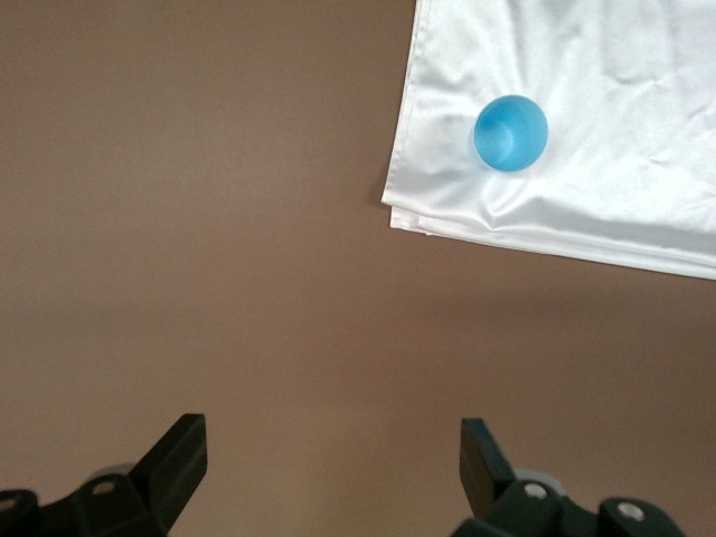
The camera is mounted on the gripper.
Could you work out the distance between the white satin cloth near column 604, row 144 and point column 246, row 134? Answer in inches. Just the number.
16.9

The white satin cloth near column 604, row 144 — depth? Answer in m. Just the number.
0.508

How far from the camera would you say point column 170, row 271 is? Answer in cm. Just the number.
56.5

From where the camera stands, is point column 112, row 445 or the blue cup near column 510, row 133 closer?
blue cup near column 510, row 133

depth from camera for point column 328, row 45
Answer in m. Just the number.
0.506

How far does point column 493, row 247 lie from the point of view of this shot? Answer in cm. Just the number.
53.8

